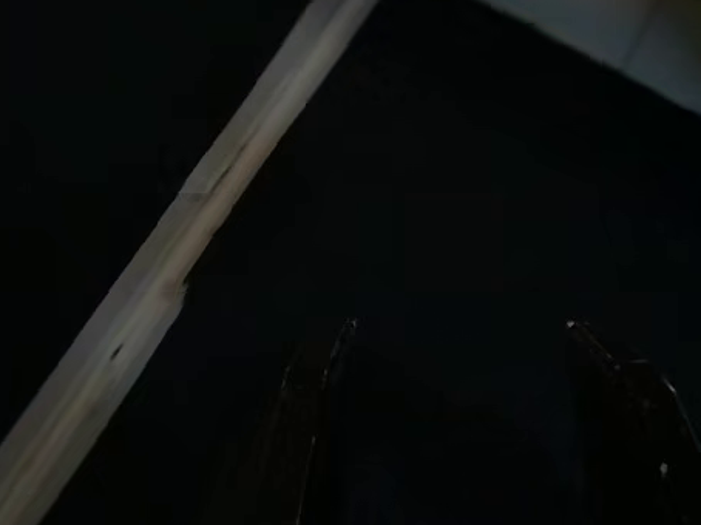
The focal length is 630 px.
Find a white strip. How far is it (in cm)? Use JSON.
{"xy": [50, 440], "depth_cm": 55.4}
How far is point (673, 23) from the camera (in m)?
0.816
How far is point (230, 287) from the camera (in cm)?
62.0
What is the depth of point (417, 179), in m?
0.686
